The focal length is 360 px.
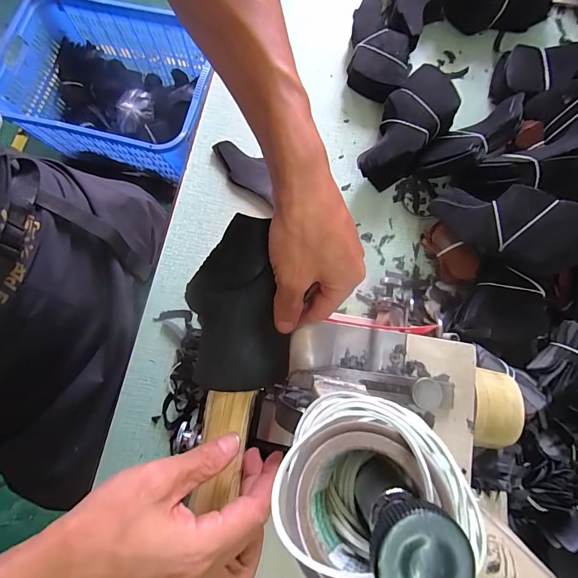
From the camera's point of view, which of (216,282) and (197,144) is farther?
(197,144)

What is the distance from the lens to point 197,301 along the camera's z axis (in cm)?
28.9

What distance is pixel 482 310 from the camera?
1.348ft

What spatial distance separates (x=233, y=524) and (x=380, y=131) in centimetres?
47.0

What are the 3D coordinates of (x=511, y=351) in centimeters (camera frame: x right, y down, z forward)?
(23.9, 6.5, 40.0)

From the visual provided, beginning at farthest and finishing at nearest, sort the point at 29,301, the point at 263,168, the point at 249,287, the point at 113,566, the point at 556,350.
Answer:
the point at 263,168 → the point at 556,350 → the point at 29,301 → the point at 249,287 → the point at 113,566

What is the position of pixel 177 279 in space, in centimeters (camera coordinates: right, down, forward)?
(-14.2, -1.3, 45.8)

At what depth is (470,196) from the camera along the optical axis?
409mm

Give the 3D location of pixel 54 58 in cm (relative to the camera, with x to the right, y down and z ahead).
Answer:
(-75.8, -74.5, 111.7)

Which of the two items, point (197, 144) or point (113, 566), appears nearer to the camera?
point (113, 566)

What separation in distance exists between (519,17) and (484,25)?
0.166 ft

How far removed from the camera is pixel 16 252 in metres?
0.329

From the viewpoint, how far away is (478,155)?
1.373 feet

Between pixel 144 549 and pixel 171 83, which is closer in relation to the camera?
pixel 144 549

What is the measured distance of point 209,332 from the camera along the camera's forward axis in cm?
29.7

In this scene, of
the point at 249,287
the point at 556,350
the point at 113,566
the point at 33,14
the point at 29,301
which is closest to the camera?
the point at 113,566

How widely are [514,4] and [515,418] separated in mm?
547

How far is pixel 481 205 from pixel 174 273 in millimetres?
371

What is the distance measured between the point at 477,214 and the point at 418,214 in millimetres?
89

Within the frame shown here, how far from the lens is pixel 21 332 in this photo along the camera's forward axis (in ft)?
1.153

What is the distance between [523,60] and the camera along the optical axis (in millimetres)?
493

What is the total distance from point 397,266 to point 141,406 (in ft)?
1.165

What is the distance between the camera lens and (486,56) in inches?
20.20
